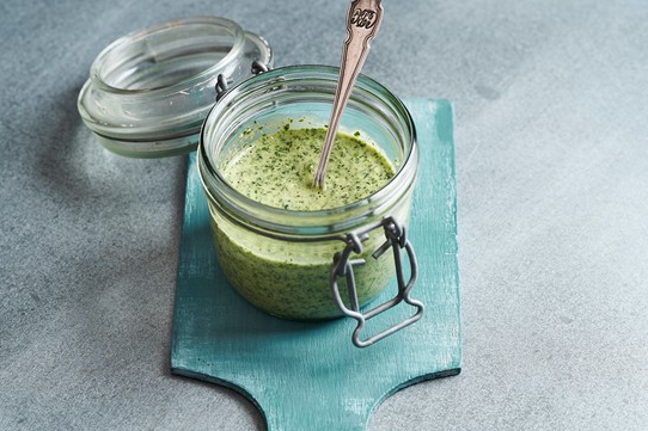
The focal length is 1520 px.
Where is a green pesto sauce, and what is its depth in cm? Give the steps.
Location: (293, 190)
Opposite edges: (283, 316), (315, 130)
Size in pixels = √((315 - 283)² + (316 - 130)²) = 189 px
Physical size ≈ 8.7 cm
Depth = focal length · physical size / size in pixels = 1520 · 8.7 / 189 = 70.0 cm
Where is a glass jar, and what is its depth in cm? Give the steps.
Location: (305, 238)
Opposite edges: (305, 66), (307, 319)
Size in pixels = √((307 - 305)² + (319 - 66)²) = 253 px
Physical size ≈ 11.5 cm
Depth = focal length · physical size / size in pixels = 1520 · 11.5 / 253 = 69.1 cm
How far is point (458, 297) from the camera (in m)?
0.72
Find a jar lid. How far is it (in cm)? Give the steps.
Location: (164, 84)
Opposite edges: (90, 129), (255, 34)
Size in pixels = √((255 - 90)² + (129 - 34)²) = 190 px
Physical size ≈ 9.7 cm
Depth = focal length · physical size / size in pixels = 1520 · 9.7 / 190 = 77.6 cm
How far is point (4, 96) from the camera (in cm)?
83.0
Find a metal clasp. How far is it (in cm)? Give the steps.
Location: (348, 274)
Opposite edges: (368, 345), (380, 221)
Size in pixels = √((380 - 368)² + (345 - 221)²) = 125 px
Physical size ≈ 5.4 cm
Depth = focal length · physical size / size in pixels = 1520 · 5.4 / 125 = 65.7 cm
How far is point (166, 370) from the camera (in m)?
0.70
